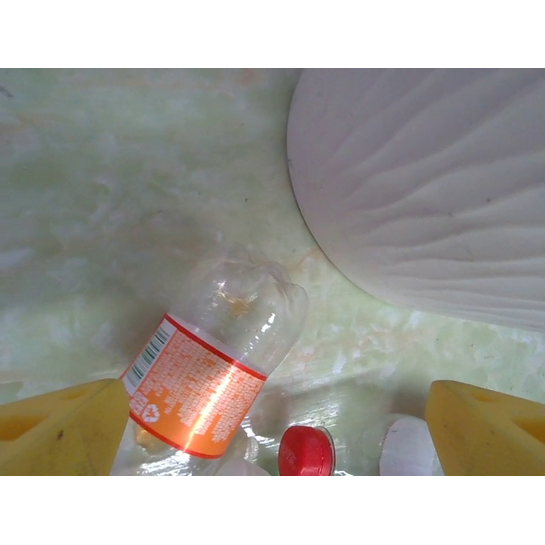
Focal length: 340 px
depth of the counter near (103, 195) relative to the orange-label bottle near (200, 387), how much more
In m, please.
0.045 m
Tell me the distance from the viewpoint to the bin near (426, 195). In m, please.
0.113 m
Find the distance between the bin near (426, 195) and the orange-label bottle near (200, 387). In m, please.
0.111 m
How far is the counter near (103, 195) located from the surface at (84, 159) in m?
0.022 m
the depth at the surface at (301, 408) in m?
0.210 m
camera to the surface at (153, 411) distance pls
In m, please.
0.132 m
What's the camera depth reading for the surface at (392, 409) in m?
0.231 m
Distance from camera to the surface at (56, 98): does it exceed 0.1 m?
yep
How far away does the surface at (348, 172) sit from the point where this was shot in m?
0.147 m
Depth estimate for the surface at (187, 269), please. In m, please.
0.193 m
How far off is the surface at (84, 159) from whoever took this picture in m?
0.179 m
